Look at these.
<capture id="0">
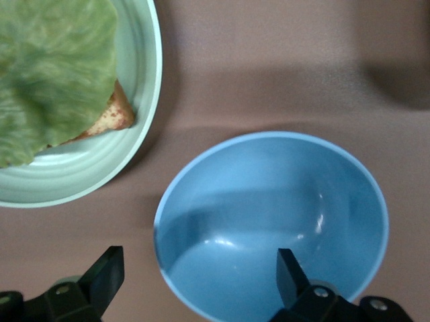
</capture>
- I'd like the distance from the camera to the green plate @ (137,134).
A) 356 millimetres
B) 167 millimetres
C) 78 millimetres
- B) 167 millimetres
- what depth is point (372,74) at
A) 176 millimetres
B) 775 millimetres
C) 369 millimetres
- A) 176 millimetres
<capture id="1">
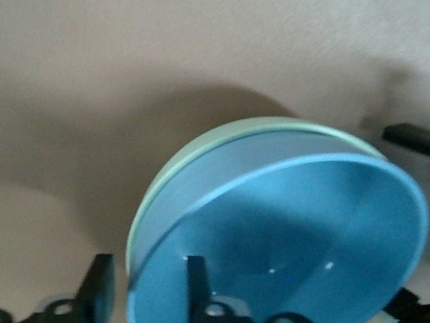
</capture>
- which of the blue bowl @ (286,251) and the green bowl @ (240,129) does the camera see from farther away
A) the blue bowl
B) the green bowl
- A) the blue bowl
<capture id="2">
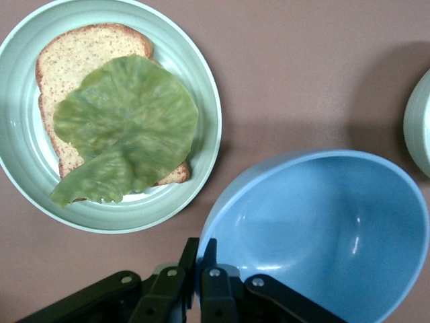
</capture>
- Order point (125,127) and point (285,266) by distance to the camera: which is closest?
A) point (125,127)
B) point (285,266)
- B) point (285,266)
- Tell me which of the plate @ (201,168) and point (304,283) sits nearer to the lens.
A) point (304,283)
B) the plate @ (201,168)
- A) point (304,283)
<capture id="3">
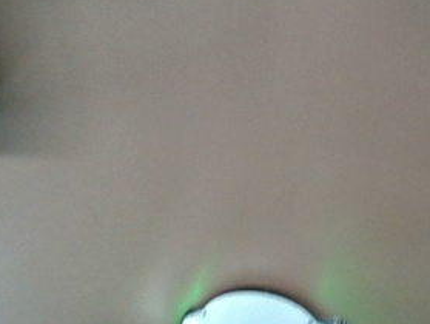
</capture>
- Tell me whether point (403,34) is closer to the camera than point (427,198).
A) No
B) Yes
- B) Yes
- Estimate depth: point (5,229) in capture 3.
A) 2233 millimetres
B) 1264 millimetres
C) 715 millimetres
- C) 715 millimetres
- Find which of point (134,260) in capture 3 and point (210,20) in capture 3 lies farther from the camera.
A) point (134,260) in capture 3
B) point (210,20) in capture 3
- A) point (134,260) in capture 3
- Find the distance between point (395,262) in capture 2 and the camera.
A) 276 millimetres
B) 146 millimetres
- B) 146 millimetres
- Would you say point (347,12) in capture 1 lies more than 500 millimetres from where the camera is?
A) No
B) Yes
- A) No
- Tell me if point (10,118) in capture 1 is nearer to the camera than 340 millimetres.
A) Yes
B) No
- A) Yes
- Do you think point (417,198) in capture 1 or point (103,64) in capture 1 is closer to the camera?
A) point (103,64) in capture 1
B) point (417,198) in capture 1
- B) point (417,198) in capture 1
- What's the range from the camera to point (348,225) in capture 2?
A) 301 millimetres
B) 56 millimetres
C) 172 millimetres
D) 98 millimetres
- C) 172 millimetres
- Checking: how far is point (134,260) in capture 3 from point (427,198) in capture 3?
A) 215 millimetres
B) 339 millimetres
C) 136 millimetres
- B) 339 millimetres
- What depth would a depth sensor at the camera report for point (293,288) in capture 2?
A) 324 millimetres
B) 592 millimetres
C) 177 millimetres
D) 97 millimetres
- C) 177 millimetres
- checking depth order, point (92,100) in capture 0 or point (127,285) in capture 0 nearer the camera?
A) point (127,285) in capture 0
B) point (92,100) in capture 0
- B) point (92,100) in capture 0
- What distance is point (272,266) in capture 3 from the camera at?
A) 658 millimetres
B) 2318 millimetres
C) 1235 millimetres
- A) 658 millimetres
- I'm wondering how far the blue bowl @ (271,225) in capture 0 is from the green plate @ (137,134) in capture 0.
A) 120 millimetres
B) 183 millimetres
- A) 120 millimetres
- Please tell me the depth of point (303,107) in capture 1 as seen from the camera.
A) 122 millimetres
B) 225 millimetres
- B) 225 millimetres
